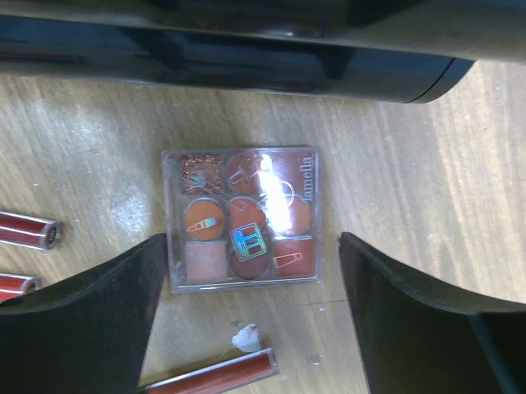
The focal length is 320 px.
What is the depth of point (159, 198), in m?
0.151
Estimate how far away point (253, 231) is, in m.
0.157
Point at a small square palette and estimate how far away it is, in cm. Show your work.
Location: (243, 217)
Opposite edges: (167, 222), (319, 211)
Span in pixels = √((319 - 167)² + (222 - 211)²) = 152 px
Real span ≈ 7.4 cm
Depth = focal length · real span / span in pixels = 320 · 7.4 / 152 = 15.6 cm
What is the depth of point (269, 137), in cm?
15.2
